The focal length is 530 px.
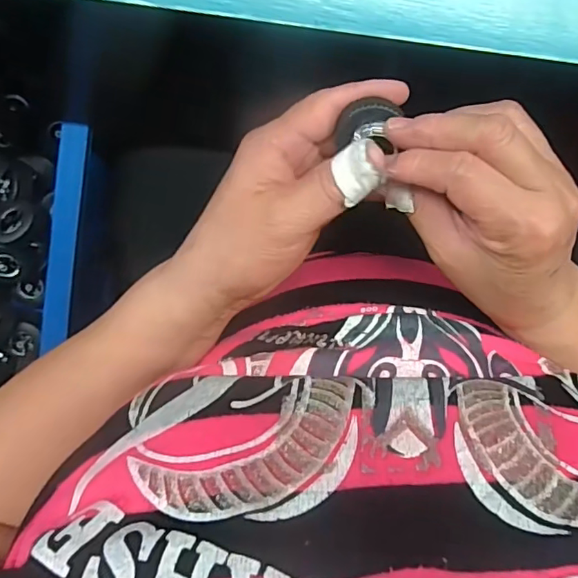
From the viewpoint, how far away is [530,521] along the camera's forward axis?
0.18 metres

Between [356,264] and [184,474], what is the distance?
0.18 metres

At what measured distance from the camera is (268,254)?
245 mm

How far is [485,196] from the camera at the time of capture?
0.682 ft

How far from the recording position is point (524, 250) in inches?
8.34

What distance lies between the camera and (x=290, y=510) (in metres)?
0.20

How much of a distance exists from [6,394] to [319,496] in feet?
0.63

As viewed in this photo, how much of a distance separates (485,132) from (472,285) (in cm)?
7.6

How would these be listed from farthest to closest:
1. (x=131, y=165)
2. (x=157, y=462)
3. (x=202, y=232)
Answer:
1. (x=131, y=165)
2. (x=202, y=232)
3. (x=157, y=462)

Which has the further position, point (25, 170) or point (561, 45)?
point (25, 170)

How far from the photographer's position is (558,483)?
191 millimetres

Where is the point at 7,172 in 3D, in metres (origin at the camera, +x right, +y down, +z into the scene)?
(-0.219, -0.097, 0.447)

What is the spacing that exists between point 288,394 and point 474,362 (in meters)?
0.10

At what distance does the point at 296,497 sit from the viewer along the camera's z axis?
0.20 m

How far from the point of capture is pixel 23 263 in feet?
1.49

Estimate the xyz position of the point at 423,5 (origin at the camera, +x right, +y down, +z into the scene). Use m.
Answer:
(0.060, -0.127, 0.215)

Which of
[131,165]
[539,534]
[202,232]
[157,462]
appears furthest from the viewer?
[131,165]

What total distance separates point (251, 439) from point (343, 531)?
0.05 m

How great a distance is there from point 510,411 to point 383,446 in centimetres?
5.5

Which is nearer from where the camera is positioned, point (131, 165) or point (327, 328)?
point (327, 328)

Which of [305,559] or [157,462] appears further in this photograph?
[157,462]

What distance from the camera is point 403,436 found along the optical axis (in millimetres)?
211

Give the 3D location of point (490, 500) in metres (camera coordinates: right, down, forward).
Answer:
(0.073, 0.073, 0.190)
